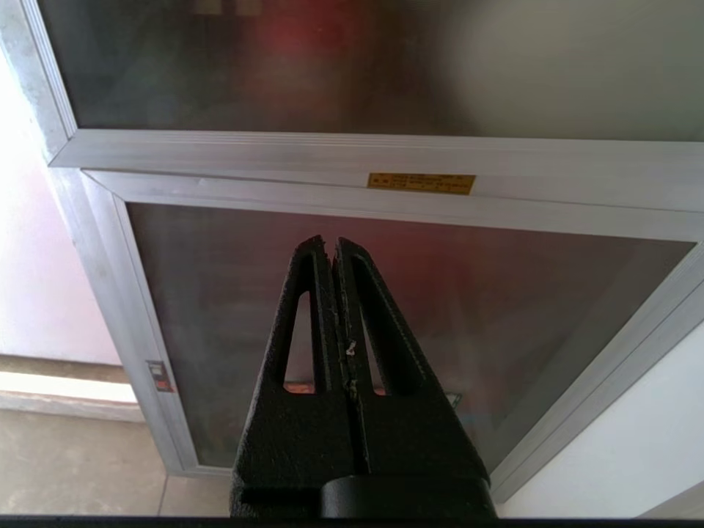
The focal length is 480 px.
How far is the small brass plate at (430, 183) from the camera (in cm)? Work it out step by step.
Physical size: about 8.9 cm
Edge pixels: (367, 181), (473, 185)
Apparent size = sqrt((473 - 367)^2 + (185 - 181)^2) = 106 px
Depth = focal length * physical size / apparent size = 480 * 8.9 / 106 = 40.3 cm
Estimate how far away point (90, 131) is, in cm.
40.7
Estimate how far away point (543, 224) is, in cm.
42.7
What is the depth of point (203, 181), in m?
0.432
